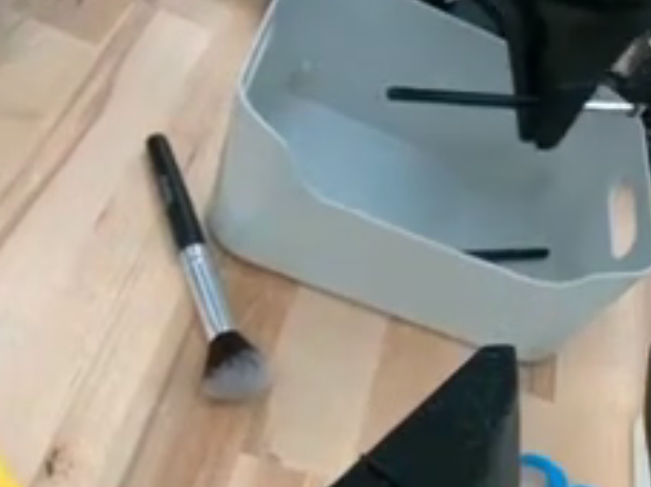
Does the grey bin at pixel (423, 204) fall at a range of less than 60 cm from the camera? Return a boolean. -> True
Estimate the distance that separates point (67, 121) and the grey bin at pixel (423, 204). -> 17.3 cm
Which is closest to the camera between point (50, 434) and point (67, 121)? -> Point (50, 434)
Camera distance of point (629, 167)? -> 44.4 cm
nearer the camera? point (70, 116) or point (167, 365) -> Point (167, 365)
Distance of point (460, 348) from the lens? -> 43.4 cm
